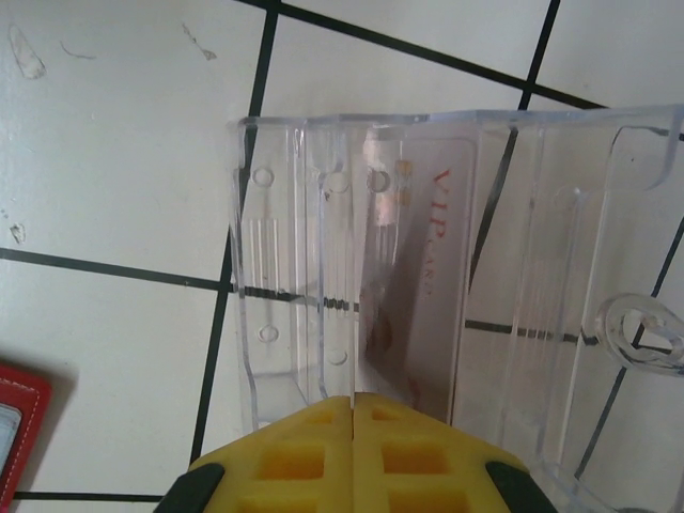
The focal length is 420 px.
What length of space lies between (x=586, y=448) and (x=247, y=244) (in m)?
0.207

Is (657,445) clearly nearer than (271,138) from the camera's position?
No

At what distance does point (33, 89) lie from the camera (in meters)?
0.132

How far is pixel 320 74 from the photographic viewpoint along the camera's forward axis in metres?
0.147

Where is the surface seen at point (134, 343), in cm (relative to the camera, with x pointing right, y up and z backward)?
(-7.9, -3.1, -16.0)

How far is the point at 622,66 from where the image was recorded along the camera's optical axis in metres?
0.168

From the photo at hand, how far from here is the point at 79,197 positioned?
0.467ft

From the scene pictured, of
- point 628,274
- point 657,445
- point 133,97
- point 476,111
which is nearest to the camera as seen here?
point 133,97

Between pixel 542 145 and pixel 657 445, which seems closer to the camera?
pixel 542 145

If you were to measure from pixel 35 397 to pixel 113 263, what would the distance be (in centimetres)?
5.5

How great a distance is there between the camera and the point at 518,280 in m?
0.184

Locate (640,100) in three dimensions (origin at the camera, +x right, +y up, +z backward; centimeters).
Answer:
(12.4, 6.7, -17.4)

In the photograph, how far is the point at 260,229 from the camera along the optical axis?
0.157 m

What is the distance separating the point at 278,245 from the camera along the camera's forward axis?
0.160m

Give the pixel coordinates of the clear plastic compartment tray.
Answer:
[271,321]

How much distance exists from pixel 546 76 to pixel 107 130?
6.38 inches

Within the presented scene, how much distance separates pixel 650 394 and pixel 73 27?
11.79 inches

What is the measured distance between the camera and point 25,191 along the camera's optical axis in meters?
0.139
